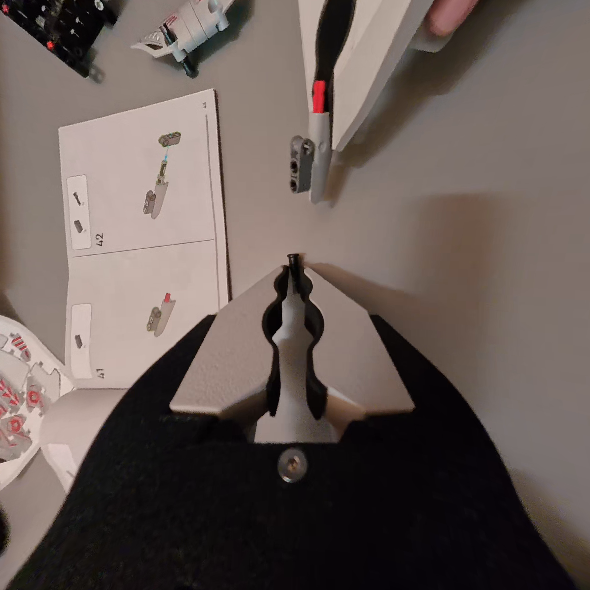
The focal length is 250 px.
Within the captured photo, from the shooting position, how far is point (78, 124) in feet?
0.597

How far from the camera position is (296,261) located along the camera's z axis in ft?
0.487

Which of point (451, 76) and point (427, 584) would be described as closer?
point (427, 584)

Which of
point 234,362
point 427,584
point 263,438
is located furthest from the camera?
point 263,438

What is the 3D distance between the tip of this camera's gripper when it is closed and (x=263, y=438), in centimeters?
10.8

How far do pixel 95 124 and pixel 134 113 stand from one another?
34 mm

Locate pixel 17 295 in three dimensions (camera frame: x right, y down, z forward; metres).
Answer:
(-0.219, 0.000, 0.195)

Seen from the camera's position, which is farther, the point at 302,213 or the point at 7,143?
the point at 7,143

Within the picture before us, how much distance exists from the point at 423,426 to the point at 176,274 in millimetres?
162

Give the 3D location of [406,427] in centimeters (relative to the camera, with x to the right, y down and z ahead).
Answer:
(2.7, 3.2, 6.0)

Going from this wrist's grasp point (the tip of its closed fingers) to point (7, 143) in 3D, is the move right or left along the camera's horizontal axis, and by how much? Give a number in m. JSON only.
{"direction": "left", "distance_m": 0.227}

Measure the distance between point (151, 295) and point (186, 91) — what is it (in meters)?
0.140

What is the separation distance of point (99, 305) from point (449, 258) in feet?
0.761

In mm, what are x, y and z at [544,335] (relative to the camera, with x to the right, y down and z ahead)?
(131, 21, 130)

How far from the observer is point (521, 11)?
0.425 feet

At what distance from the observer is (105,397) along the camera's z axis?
0.169 metres

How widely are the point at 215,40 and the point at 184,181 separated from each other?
9.3 cm

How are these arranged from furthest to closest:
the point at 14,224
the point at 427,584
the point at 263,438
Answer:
the point at 14,224, the point at 263,438, the point at 427,584

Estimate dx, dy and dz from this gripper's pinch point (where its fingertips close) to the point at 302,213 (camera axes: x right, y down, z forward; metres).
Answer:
(0.005, -0.036, 0.000)

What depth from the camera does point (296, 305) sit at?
0.507ft

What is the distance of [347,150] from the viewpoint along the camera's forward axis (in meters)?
0.147

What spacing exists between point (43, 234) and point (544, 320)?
334 mm

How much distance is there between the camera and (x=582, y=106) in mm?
125

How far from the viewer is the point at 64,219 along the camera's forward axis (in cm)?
18.5

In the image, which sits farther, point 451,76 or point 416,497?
point 451,76

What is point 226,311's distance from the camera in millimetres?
98

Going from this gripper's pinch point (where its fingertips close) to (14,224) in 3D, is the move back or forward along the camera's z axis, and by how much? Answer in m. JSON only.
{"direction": "forward", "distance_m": 0.042}
